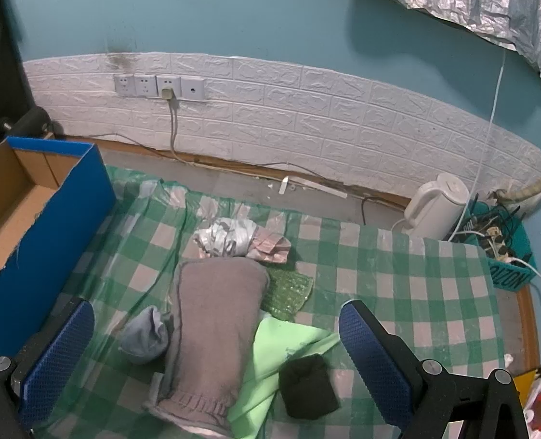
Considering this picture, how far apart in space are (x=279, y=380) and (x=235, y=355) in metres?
0.071

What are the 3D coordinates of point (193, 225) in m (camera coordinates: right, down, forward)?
(-0.105, 0.008, 0.400)

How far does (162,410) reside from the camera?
0.646ft

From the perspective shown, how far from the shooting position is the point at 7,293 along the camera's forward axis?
207 mm

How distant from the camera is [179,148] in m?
1.022

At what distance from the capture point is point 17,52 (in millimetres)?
727

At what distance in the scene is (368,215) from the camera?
976 millimetres

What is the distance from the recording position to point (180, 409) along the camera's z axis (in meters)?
0.202

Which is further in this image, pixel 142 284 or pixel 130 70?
pixel 130 70

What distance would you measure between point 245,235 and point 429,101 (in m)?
0.712

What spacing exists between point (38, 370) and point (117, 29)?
0.981 m

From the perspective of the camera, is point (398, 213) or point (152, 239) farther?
point (398, 213)

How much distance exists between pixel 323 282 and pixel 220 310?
15.6cm

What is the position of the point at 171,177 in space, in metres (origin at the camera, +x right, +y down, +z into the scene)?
(-0.342, -0.149, 0.991)

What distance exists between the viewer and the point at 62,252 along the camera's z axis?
0.988 feet

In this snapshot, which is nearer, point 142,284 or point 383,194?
point 142,284

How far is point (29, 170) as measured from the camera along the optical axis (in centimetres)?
39.5

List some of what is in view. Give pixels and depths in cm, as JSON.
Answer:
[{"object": "green checked tablecloth", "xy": [396, 274], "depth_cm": 40.0}]
